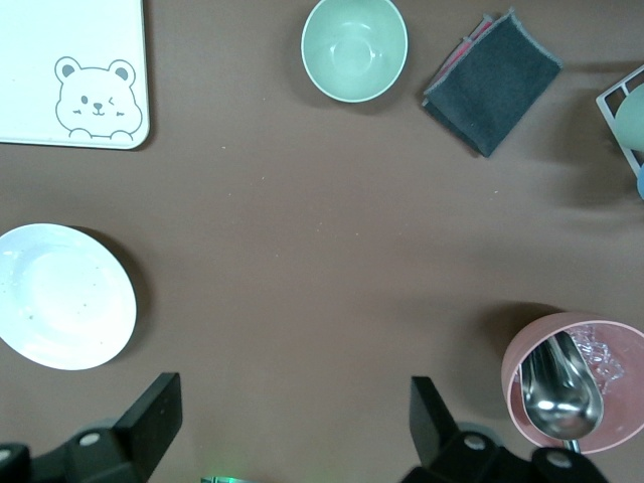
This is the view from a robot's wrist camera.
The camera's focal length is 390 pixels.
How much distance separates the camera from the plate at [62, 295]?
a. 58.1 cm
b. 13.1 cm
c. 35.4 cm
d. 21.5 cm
a.
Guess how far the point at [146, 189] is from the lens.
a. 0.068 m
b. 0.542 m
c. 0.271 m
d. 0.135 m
b.
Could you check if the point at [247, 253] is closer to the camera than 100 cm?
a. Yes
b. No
a.
